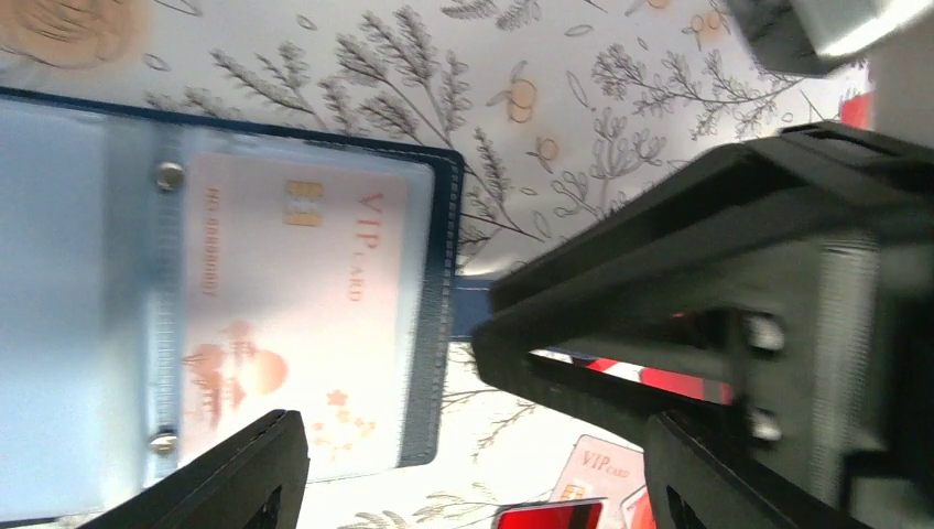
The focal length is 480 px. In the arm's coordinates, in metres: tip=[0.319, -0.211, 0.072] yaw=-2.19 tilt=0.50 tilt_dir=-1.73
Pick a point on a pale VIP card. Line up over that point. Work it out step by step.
Pale VIP card: pixel (293, 225)
Going straight down, the gripper lands at: (397, 344)
Offset right in the picture ≈ -0.026 m
Offset up in the picture ≈ 0.038 m
Picture right, in the arm's axes = (cos(yaw), sin(yaw)) = (cos(-2.19), sin(-2.19)) = (-0.580, -0.814)
Picture up, in the arm's axes = (-sin(yaw), cos(yaw)) = (0.814, -0.580)
Move = offset right × picture right + offset up × picture up = -0.026 × (-0.580, -0.814) + 0.038 × (0.814, -0.580) = (0.046, -0.001) m
Goal = tip + move = (0.319, -0.211) + (0.046, -0.001) = (0.365, -0.212) m
Length of the move = √(0.046² + (-0.001)²) = 0.046 m
Lined up before moving (within 0.02 m)? 0.046 ≥ 0.02, so no
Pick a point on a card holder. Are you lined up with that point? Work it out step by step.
Card holder: pixel (108, 165)
Going straight down, the gripper lands at: (397, 344)
Offset right in the picture ≈ -0.066 m
Offset up in the picture ≈ 0.054 m
Picture right, in the arm's axes = (cos(yaw), sin(yaw)) = (cos(-2.19), sin(-2.19)) = (-0.580, -0.814)
Picture up, in the arm's axes = (-sin(yaw), cos(yaw)) = (0.814, -0.580)
Move = offset right × picture right + offset up × picture up = -0.066 × (-0.580, -0.814) + 0.054 × (0.814, -0.580) = (0.082, 0.022) m
Goal = tip + move = (0.319, -0.211) + (0.082, 0.022) = (0.401, -0.189) m
Length of the move = √(0.082² + 0.022²) = 0.085 m
Lined up (within 0.02 m)? 0.085 ≥ 0.02, so no
